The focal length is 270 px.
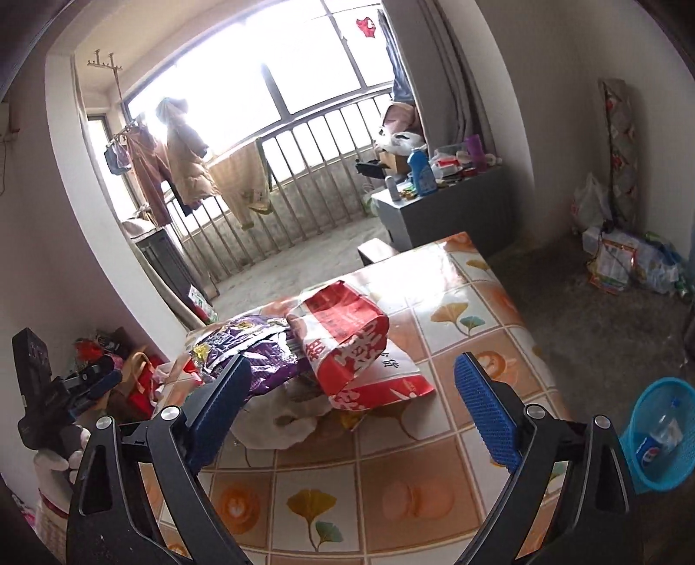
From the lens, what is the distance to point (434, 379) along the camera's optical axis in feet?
0.848

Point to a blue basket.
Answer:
(660, 439)

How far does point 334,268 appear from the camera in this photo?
169.8cm

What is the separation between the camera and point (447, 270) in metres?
0.403

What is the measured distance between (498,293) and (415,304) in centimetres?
12.0

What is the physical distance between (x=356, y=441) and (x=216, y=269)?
267.3cm

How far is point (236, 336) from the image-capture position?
0.290m

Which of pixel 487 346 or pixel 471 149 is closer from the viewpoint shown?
pixel 487 346

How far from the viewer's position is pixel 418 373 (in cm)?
26.8

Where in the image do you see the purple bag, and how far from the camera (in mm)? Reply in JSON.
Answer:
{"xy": [256, 348], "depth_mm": 266}

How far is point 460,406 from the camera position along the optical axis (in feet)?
0.720

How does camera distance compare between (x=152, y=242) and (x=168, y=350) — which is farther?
(x=152, y=242)

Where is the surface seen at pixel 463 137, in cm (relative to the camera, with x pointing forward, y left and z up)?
(114.1, -55.1, 76.6)

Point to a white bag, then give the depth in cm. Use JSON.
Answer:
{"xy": [282, 417], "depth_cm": 25.4}

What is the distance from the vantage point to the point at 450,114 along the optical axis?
43.15 inches

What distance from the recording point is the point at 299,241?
7.981ft

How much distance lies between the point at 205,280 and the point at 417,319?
234.2 cm

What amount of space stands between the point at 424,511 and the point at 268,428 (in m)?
0.185

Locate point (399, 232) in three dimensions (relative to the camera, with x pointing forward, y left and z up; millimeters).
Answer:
(1101, -184, 224)

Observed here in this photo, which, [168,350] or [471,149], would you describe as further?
[168,350]

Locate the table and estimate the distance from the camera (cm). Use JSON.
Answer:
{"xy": [456, 330], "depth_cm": 29.6}
